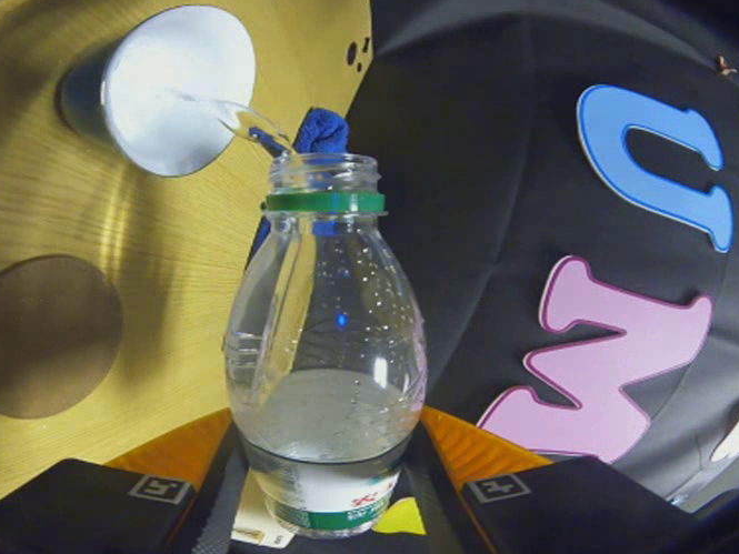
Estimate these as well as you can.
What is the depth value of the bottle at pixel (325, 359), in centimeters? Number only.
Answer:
9.4
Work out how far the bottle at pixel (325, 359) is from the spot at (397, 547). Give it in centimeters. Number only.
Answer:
61.3
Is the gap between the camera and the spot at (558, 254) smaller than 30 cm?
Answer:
no
